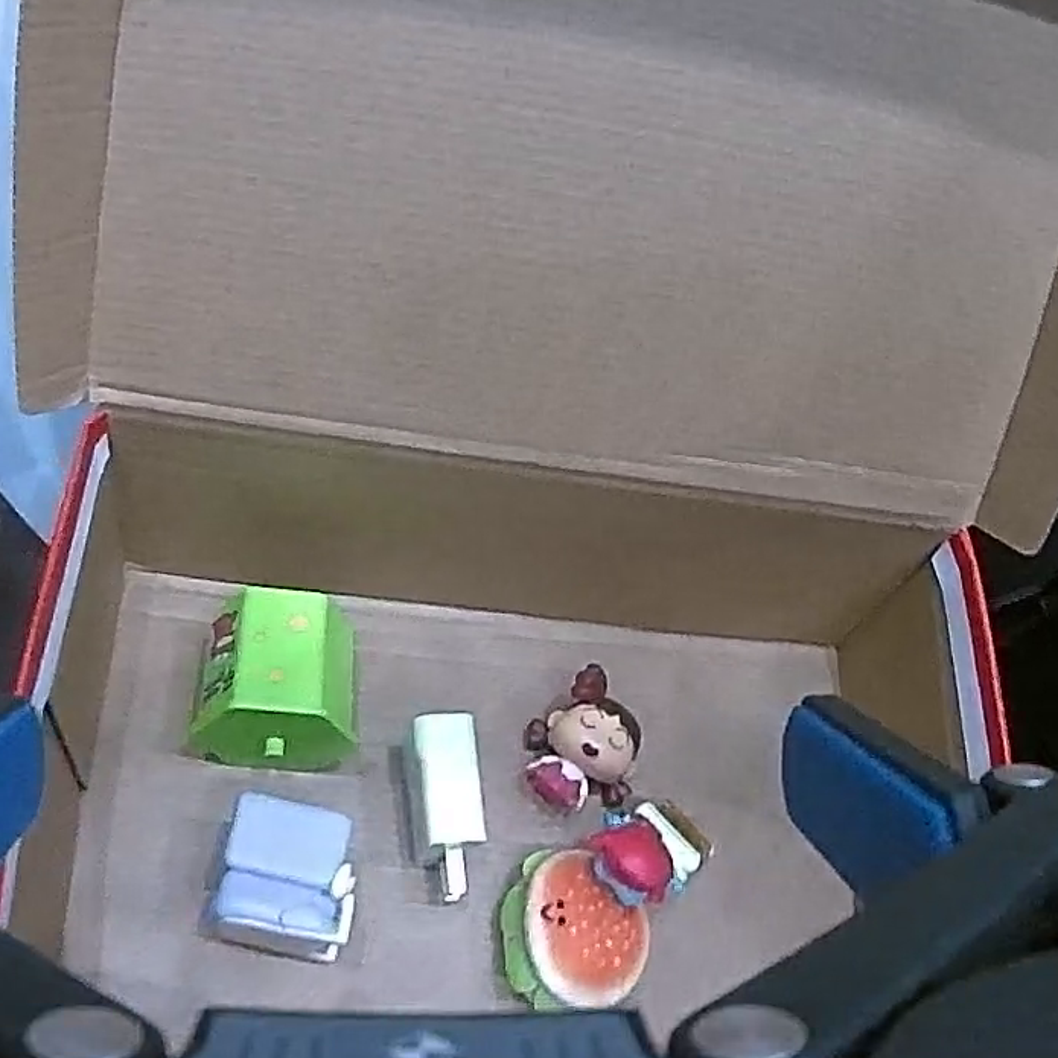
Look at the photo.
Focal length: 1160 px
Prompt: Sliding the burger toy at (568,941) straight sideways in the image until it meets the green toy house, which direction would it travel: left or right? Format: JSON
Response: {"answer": "left"}

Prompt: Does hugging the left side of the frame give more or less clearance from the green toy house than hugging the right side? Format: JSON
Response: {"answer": "less"}

